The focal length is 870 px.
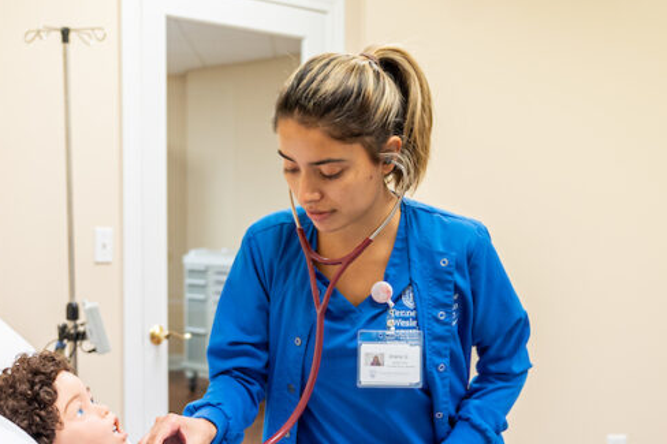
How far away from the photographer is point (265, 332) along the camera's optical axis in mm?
1515

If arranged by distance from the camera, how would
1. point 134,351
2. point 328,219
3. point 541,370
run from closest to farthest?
point 328,219 → point 134,351 → point 541,370

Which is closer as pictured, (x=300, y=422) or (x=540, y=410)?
(x=300, y=422)

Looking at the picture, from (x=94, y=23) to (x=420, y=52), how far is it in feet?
4.06

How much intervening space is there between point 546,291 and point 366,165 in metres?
2.16

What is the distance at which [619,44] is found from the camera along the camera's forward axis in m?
3.40

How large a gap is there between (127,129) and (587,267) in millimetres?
1807

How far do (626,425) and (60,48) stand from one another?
2.48 meters

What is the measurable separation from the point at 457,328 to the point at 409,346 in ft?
0.35

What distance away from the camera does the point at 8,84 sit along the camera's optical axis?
2596 millimetres

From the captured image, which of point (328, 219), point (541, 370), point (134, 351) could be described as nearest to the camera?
point (328, 219)

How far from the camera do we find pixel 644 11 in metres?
3.41

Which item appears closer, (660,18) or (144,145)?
(144,145)

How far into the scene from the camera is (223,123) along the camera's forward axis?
113 inches

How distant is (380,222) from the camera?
1456 mm

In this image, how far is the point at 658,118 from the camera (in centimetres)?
341

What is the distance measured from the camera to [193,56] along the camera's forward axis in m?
2.88

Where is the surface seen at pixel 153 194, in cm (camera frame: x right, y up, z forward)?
(-57, 9, 276)

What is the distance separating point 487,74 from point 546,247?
2.29 feet

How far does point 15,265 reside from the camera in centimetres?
259

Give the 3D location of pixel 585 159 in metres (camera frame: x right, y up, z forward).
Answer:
(0.96, 0.24, 3.39)

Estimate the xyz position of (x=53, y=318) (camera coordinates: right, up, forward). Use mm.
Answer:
(-854, -297, 2610)

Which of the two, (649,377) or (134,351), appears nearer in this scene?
(134,351)
